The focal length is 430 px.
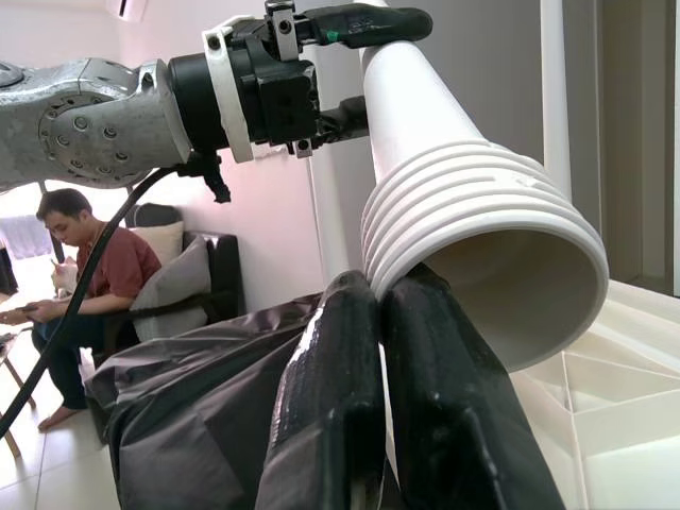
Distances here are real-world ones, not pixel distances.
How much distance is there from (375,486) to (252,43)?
0.670ft

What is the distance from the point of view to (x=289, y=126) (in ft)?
0.735

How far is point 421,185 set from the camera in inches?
3.61

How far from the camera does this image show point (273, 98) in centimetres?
21.2

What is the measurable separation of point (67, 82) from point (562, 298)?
0.221m

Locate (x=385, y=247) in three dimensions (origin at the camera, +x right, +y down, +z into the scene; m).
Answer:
(0.009, -0.001, 0.086)

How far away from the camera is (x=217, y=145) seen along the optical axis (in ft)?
0.750

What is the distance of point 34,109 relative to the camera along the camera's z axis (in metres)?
0.198

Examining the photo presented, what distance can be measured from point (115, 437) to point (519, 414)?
43.9 cm

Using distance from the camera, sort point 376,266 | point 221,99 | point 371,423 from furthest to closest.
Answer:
1. point 221,99
2. point 376,266
3. point 371,423

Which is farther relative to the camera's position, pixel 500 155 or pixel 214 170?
pixel 214 170

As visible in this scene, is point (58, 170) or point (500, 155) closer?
point (500, 155)

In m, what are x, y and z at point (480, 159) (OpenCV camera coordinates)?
(0.031, -0.020, 0.095)

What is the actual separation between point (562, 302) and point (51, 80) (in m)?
0.233

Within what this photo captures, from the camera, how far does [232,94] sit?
20.8cm

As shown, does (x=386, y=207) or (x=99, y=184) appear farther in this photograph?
(x=99, y=184)

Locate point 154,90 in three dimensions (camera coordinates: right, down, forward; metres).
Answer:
(-0.088, -0.076, 0.202)

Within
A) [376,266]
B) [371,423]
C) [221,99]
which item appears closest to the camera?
[371,423]

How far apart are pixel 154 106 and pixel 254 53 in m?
0.054

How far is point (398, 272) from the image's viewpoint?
0.081m

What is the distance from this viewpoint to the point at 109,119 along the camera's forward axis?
20.2cm

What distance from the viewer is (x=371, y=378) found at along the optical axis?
62mm

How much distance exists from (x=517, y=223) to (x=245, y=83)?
0.560 feet
